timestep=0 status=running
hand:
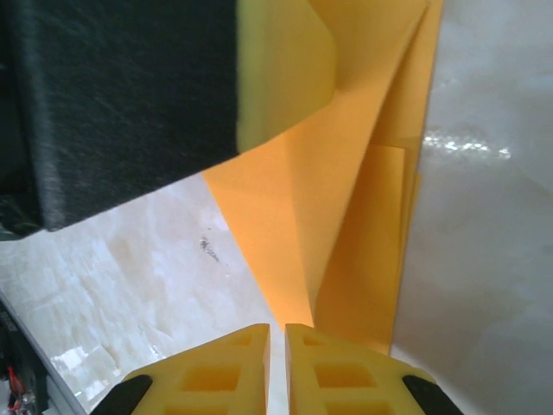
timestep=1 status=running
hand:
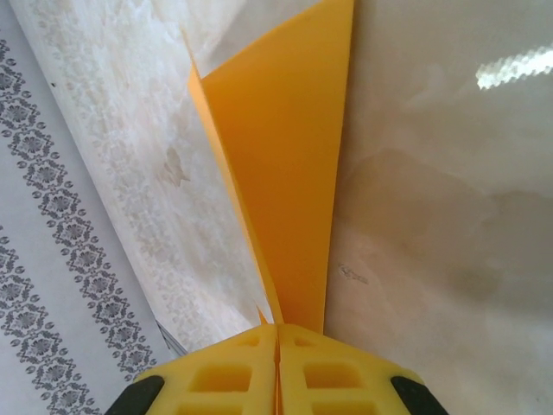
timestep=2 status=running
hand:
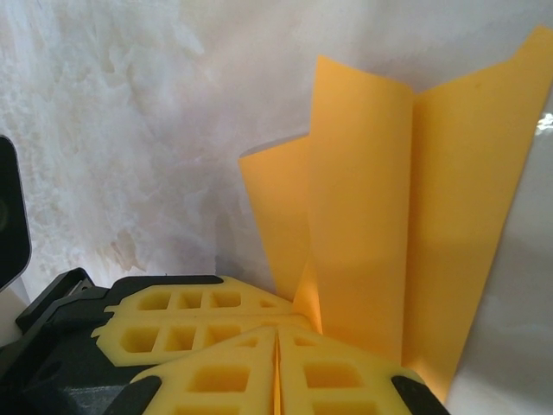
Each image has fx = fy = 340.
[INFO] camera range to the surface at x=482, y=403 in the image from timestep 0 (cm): 8
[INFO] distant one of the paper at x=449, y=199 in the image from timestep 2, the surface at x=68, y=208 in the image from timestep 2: surface at x=68, y=208 in the image from timestep 2
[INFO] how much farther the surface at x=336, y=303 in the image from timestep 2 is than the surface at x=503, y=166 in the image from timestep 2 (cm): 3
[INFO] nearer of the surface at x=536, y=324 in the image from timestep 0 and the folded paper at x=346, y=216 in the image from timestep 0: surface at x=536, y=324 in the image from timestep 0
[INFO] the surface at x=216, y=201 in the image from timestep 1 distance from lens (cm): 21
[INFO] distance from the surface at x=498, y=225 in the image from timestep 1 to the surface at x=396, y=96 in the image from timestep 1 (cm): 4
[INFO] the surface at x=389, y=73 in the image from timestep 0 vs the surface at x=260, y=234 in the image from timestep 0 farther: surface at x=260, y=234 in the image from timestep 0
